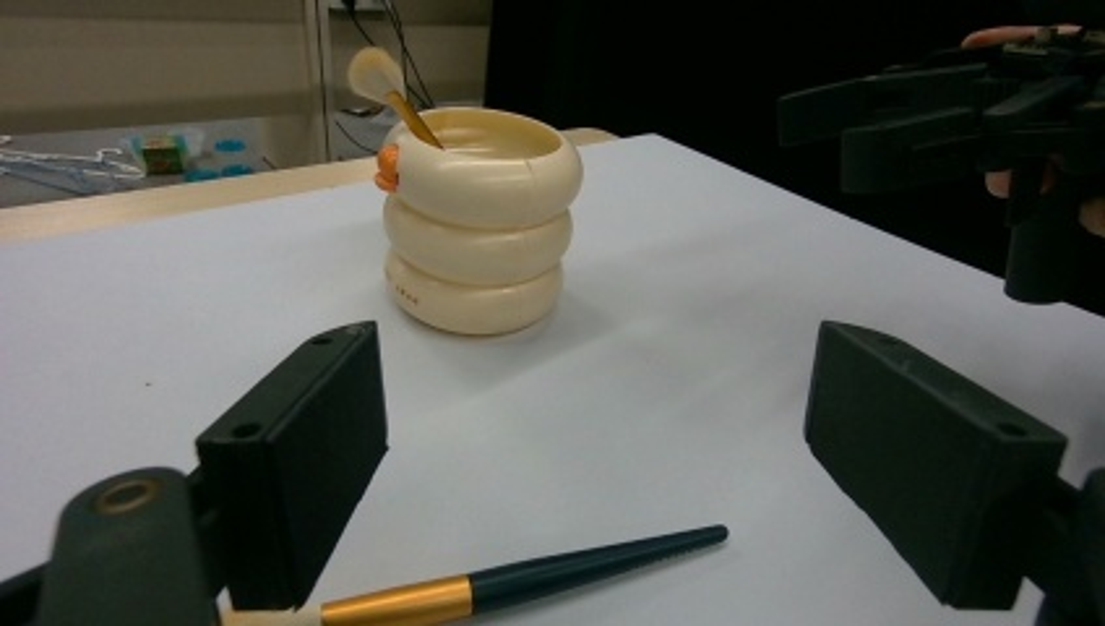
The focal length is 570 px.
When handing tools across in bottom-to-top image order, which of the cup or the gold ferrule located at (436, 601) passes over first?
(a) the gold ferrule (b) the cup
a
If a loop walks image rows from top to bottom, which of the gold ferrule or the cup does it hit last?
(a) the gold ferrule (b) the cup
a
